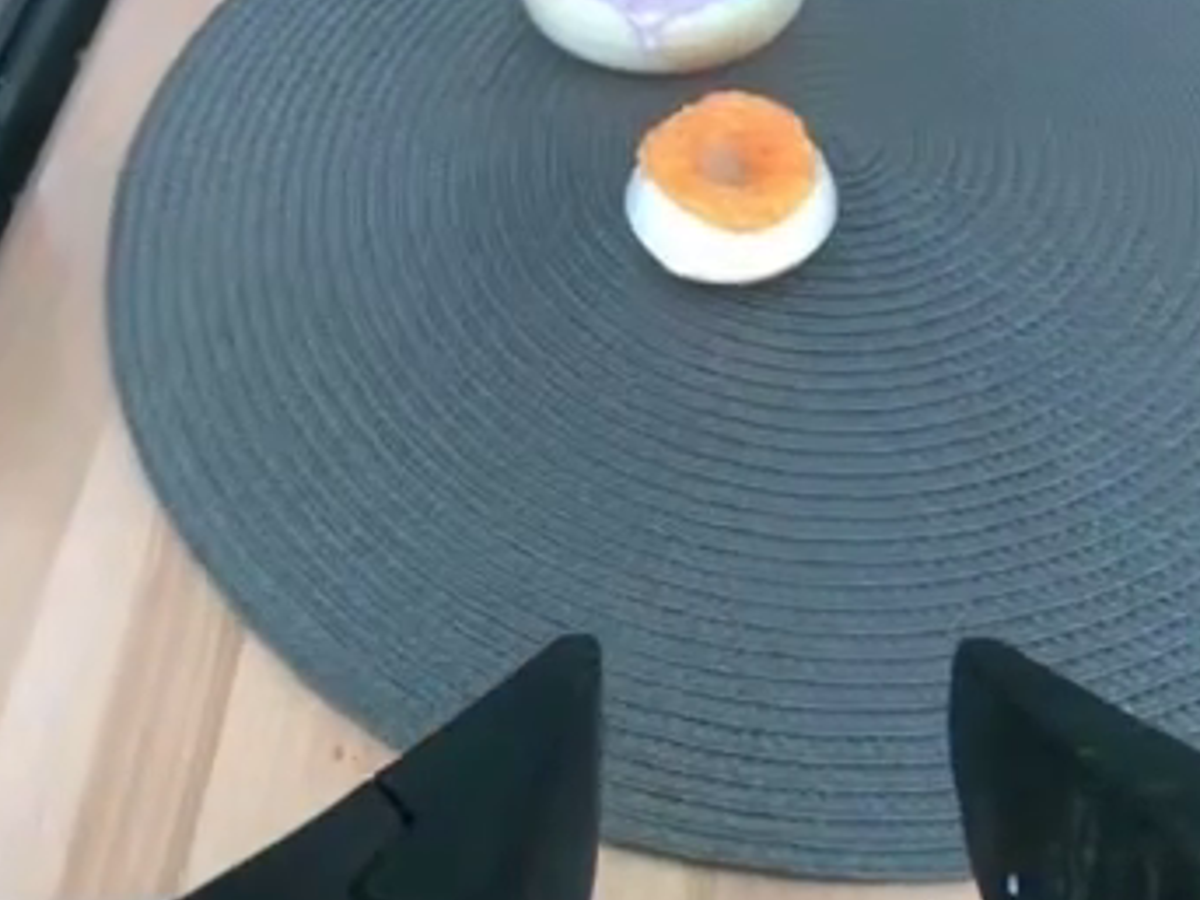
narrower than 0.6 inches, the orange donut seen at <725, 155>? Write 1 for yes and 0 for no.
0
